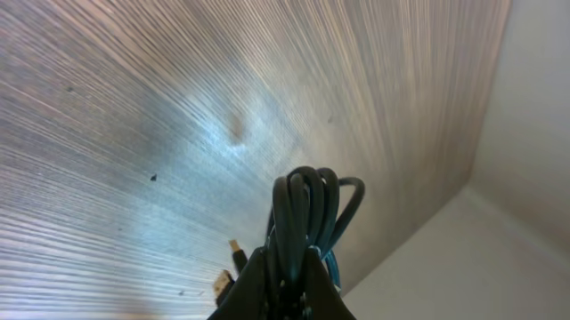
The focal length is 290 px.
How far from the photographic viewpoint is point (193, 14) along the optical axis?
0.579 ft

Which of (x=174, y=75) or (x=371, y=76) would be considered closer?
(x=174, y=75)

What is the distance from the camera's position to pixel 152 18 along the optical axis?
166 mm

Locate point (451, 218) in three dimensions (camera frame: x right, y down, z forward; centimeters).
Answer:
(48.9, 17.0, 84.7)

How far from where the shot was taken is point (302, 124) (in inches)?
11.55

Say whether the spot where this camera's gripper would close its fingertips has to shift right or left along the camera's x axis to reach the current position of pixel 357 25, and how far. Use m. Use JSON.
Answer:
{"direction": "right", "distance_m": 0.065}

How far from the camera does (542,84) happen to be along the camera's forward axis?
1.410 feet

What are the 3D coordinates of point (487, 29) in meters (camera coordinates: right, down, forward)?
(0.269, -0.175, 0.380)

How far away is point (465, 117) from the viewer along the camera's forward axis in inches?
20.52

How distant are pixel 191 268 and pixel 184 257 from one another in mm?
30

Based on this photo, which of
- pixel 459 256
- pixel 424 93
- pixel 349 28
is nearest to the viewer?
pixel 349 28

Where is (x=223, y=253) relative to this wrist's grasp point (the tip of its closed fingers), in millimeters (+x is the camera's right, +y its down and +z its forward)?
(-76, 83, 266)

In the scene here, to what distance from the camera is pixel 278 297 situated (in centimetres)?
7.8

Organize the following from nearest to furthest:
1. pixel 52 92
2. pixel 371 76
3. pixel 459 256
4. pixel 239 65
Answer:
pixel 52 92
pixel 239 65
pixel 371 76
pixel 459 256

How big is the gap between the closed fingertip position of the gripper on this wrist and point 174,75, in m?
0.15

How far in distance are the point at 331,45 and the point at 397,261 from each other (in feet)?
2.56

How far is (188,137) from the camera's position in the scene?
0.750 ft

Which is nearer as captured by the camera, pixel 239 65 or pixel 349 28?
pixel 239 65

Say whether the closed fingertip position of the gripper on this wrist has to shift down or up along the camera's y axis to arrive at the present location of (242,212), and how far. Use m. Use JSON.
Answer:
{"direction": "down", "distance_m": 0.026}

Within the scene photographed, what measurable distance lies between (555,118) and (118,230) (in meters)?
0.63

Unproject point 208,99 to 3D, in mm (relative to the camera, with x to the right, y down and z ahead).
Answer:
(-58, -47, 218)

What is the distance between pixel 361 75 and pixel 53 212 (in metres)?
0.29

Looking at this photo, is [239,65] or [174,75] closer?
[174,75]

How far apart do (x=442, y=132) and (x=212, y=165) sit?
0.42 metres

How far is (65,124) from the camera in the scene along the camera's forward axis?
175 mm

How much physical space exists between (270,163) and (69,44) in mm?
192

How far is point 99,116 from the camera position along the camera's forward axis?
182 millimetres
